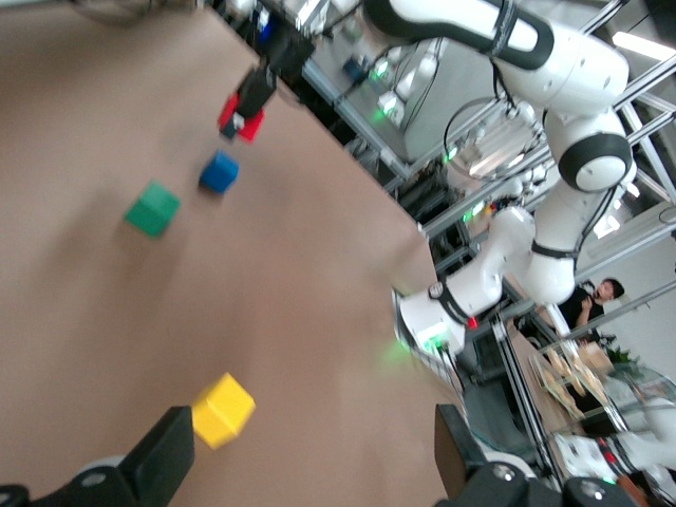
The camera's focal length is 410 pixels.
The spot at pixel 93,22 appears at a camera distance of 79.8 cm.
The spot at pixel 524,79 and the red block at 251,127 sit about 43.0 cm from each other.
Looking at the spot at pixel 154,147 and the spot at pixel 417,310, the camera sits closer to the spot at pixel 154,147.
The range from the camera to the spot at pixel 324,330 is 78.5 cm.
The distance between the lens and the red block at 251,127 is 69.4 cm.
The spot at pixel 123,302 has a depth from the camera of 50.0 cm.
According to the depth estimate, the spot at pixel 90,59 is 72.3 cm from the camera.
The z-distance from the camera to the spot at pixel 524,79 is 58.2 cm.
